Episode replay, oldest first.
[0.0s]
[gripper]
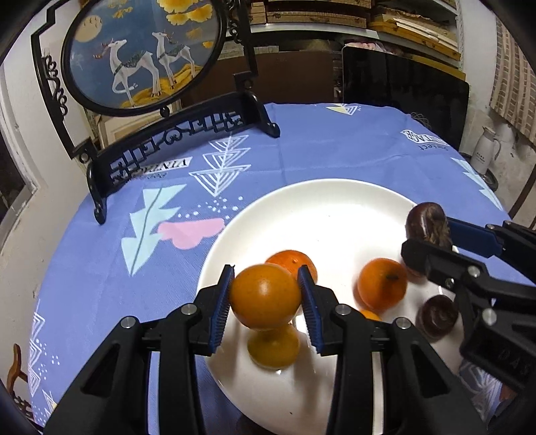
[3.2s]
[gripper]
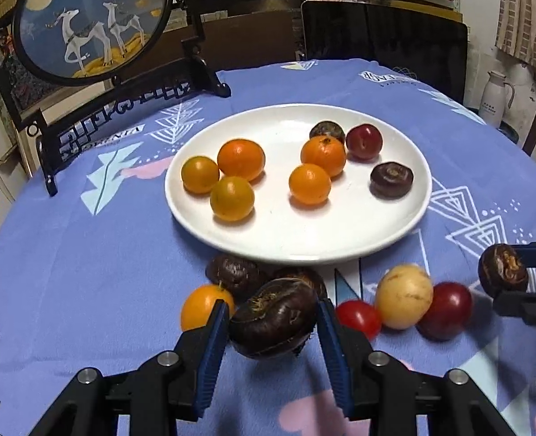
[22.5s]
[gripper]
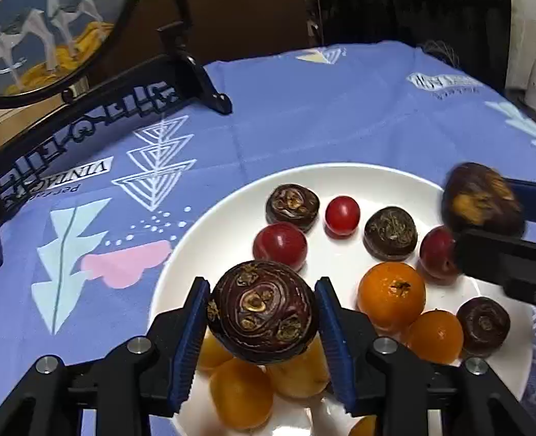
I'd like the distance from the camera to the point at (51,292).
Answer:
24.3 cm
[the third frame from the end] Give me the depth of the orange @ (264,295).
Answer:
9.0 cm
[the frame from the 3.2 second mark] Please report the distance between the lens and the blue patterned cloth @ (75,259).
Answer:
23.6 cm
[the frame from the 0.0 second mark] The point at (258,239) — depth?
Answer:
20.5 cm
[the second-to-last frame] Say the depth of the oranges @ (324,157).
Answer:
24.5 cm
